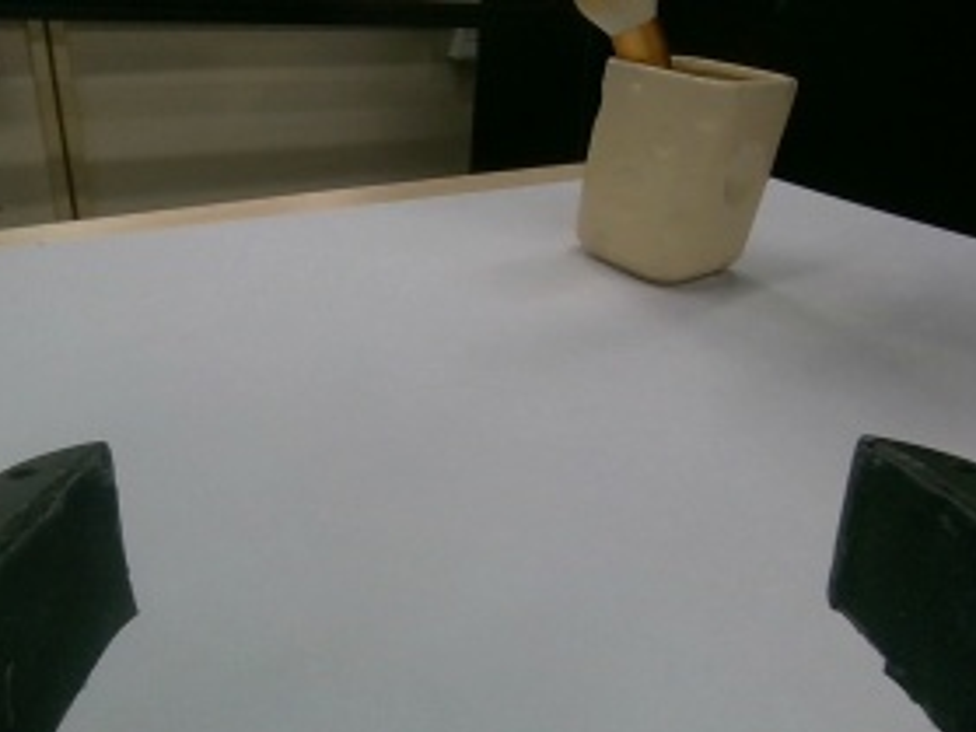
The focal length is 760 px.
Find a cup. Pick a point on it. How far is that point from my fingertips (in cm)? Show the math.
Where the fingertips would meet: at (467, 471), depth ≈ 11.4 cm
Cup: at (687, 131), depth ≈ 38.3 cm
Ahead = object depth − fingertip depth = 38.3 − 11.4 = 26.9 cm
Right of the fingertips ≈ 13.4 cm
Down from the fingertips ≈ -15.4 cm
Straight-line distance = √(ahead² + right² + down²) = √(26.9² + 13.4² + (-15.4)²) = 33.8 cm
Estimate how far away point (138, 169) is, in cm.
148.7
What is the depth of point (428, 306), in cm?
38.0
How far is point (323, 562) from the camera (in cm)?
22.2
